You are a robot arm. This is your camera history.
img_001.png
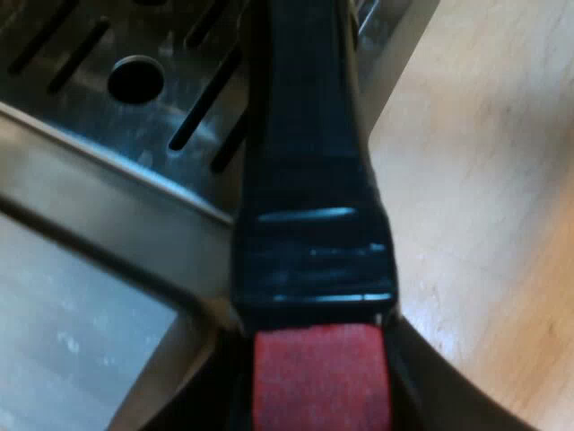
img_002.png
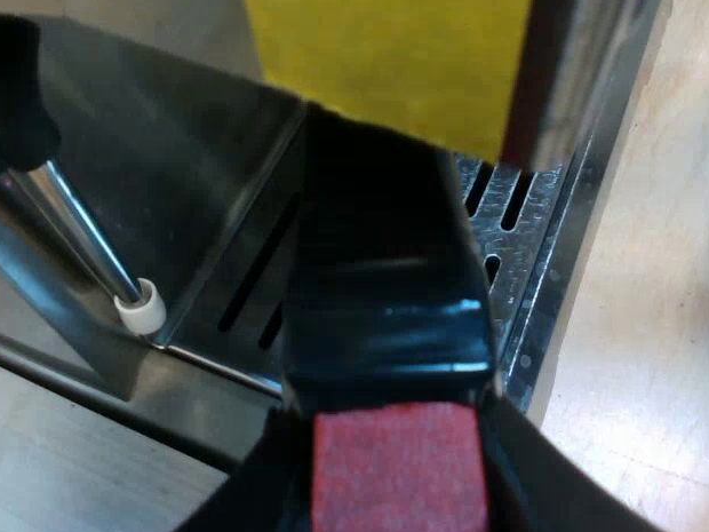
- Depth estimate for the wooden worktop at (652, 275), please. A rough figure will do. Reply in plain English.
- The camera sees the wooden worktop at (652, 275) at a depth of 314mm.
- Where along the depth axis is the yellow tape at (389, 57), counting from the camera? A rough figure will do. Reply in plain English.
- From the look of it, the yellow tape at (389, 57) is 62mm from the camera.
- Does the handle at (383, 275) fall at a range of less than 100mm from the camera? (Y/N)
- Y
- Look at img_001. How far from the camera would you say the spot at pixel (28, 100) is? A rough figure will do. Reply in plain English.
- The camera is separated from the spot at pixel (28, 100) by 180mm.
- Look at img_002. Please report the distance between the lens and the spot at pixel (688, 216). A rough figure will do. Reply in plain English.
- Seen from the camera, the spot at pixel (688, 216) lies at a depth of 329mm.
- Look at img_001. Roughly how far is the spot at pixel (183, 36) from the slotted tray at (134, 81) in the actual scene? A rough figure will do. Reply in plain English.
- The 3D distance between the spot at pixel (183, 36) and the slotted tray at (134, 81) comes to 23mm.
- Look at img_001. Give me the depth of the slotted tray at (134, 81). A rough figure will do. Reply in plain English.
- The image puts the slotted tray at (134, 81) at a depth of 186mm.
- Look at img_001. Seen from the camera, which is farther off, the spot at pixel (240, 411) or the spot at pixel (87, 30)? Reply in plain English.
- Between the spot at pixel (240, 411) and the spot at pixel (87, 30), the greater distance from the camera belongs to the spot at pixel (87, 30).
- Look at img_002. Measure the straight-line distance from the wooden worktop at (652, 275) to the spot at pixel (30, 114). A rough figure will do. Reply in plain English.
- The distance from the wooden worktop at (652, 275) to the spot at pixel (30, 114) is 268mm.
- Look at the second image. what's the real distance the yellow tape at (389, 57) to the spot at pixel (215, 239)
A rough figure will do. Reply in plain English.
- Taking depth into account, the yellow tape at (389, 57) and the spot at pixel (215, 239) are 201mm apart.
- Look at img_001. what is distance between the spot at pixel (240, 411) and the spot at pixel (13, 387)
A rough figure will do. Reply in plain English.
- The spot at pixel (240, 411) and the spot at pixel (13, 387) sit about 97mm from each other.
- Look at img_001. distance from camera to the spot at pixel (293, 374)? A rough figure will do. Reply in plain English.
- The range from the camera to the spot at pixel (293, 374) is 80mm.
